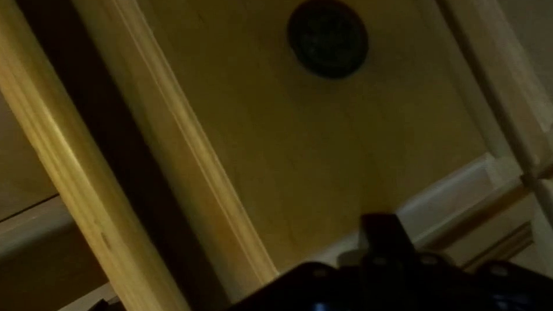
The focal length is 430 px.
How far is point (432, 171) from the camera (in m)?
0.183
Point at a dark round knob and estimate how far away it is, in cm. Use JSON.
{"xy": [327, 32], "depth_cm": 16.9}
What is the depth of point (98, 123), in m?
0.156
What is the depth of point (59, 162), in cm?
14.4
